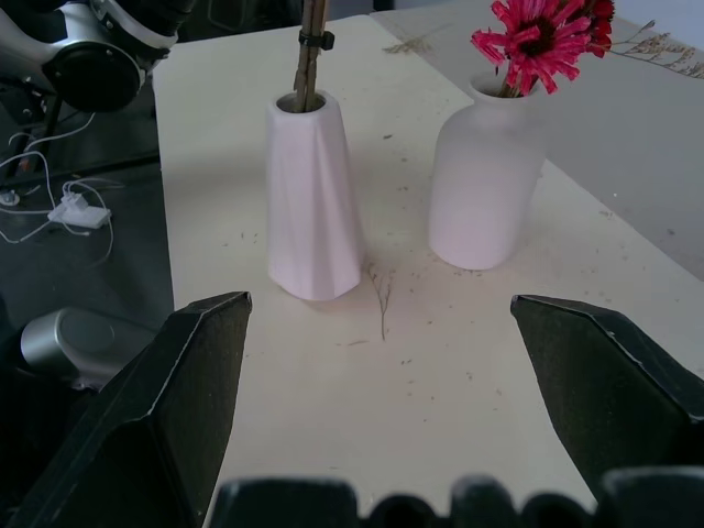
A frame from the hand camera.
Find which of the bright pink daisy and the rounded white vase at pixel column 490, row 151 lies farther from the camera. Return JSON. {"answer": "rounded white vase"}
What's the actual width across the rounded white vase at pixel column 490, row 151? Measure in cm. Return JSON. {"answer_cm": 7.3}
